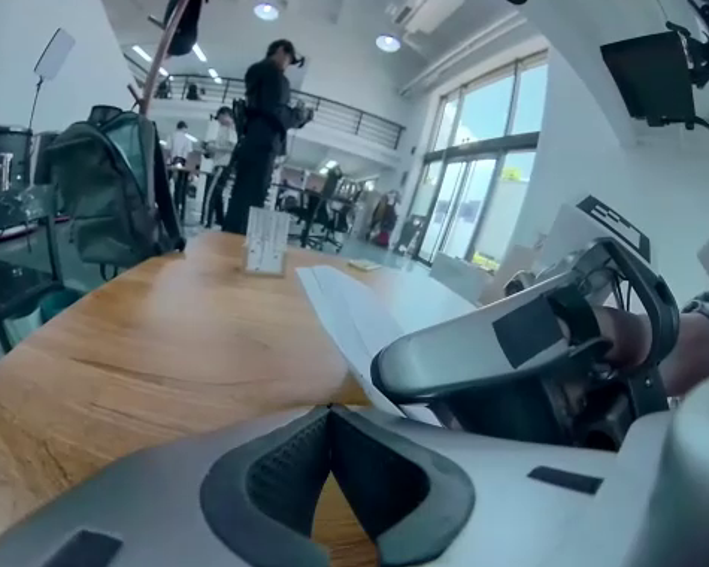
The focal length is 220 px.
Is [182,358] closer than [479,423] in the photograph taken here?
No

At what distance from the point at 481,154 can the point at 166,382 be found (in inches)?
197.62

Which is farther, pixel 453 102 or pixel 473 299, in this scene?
pixel 453 102

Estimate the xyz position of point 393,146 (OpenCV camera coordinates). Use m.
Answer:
(1.136, -3.744, 5.738)

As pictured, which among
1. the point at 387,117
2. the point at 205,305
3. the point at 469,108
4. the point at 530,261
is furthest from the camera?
the point at 387,117

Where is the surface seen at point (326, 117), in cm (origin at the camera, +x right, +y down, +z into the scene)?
(-61.7, -432.0, 508.6)

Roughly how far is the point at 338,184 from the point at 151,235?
1.554 metres

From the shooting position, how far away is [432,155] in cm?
494.4

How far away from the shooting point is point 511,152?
3130 millimetres

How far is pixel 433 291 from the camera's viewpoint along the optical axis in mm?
825

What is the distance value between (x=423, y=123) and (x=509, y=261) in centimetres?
434.8

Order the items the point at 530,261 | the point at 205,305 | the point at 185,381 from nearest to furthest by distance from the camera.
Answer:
1. the point at 185,381
2. the point at 205,305
3. the point at 530,261

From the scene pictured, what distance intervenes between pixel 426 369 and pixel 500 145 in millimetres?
4638

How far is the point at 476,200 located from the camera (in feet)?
12.458

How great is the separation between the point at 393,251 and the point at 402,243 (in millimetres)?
281

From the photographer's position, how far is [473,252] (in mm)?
3688

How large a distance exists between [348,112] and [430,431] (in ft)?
22.307

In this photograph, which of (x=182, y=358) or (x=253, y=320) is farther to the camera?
(x=253, y=320)

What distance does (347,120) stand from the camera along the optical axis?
5224 mm

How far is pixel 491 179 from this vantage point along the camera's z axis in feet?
11.415

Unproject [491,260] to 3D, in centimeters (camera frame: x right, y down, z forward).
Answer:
(213.9, -36.7, 331.2)

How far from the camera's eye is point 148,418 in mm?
117

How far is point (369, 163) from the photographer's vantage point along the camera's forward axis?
19.266 ft
